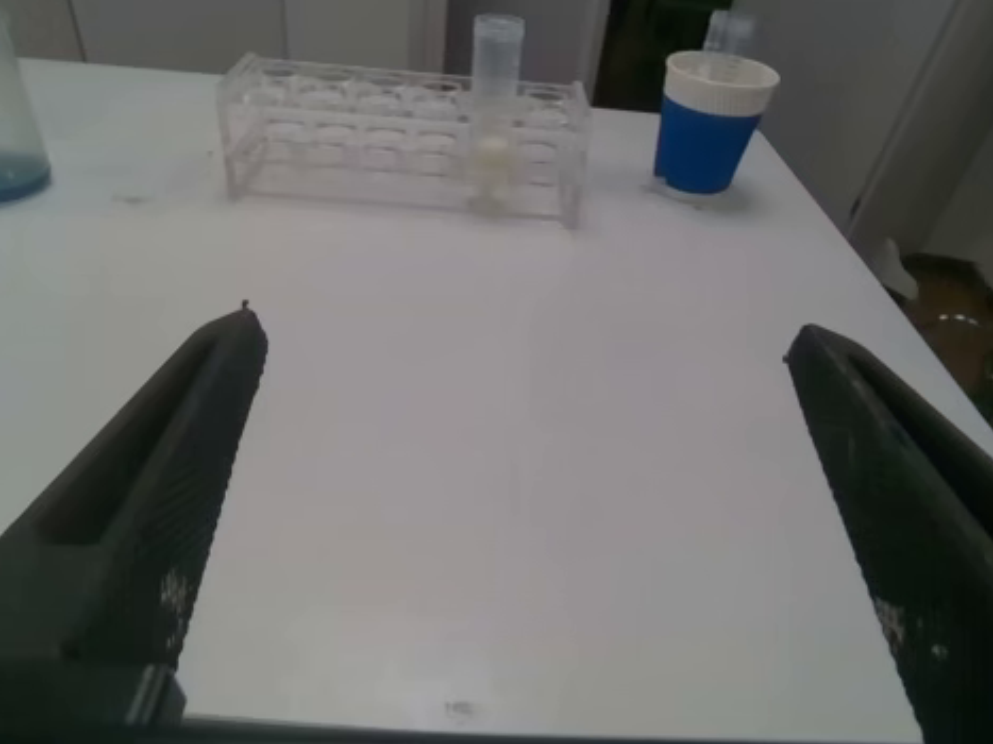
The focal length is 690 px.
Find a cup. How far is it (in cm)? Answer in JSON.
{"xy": [717, 86], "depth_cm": 45.4}
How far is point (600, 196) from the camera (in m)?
0.511
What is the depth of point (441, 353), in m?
0.358
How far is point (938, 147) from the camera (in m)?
1.575
